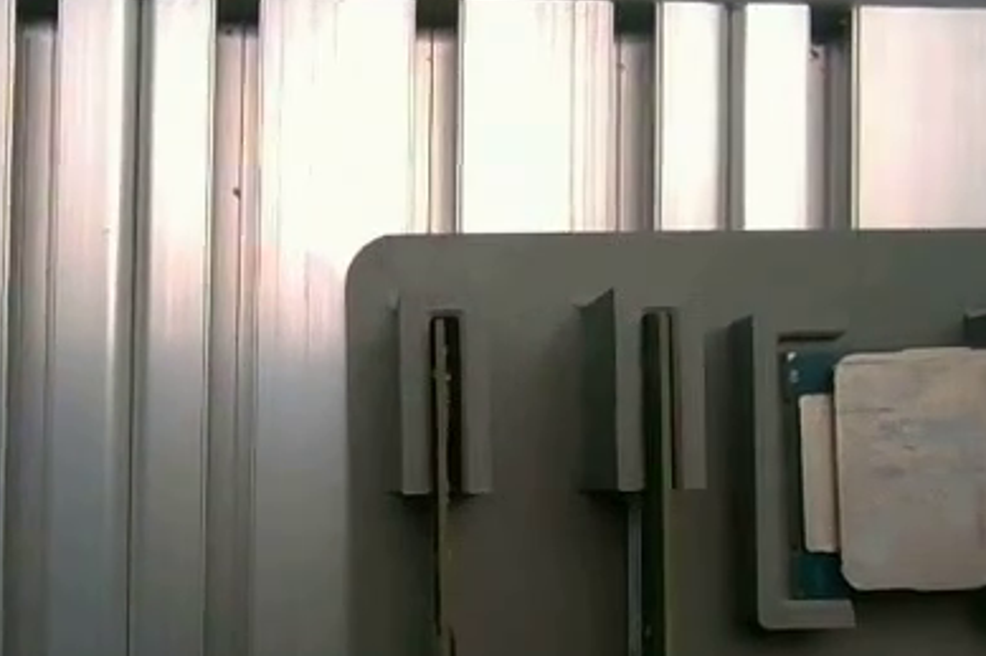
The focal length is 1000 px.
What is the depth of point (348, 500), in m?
0.194
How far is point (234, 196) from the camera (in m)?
0.200
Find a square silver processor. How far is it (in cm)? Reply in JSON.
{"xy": [951, 434], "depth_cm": 17.7}
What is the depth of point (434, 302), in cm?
16.8
